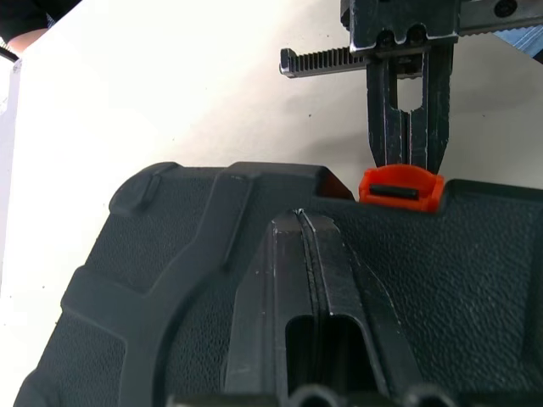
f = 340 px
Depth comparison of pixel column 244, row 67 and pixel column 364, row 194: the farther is pixel column 244, row 67.
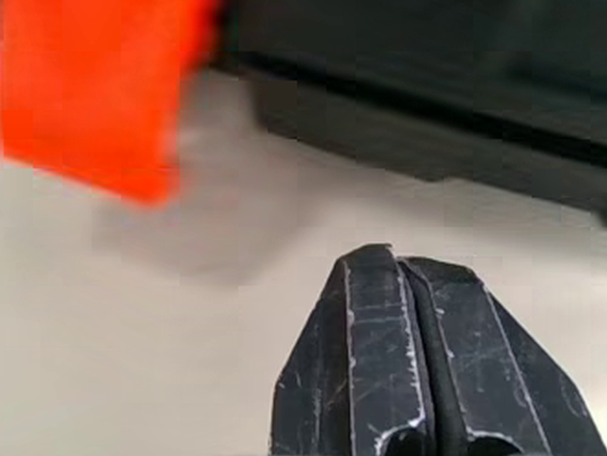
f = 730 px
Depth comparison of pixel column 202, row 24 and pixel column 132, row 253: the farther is pixel column 132, row 253.
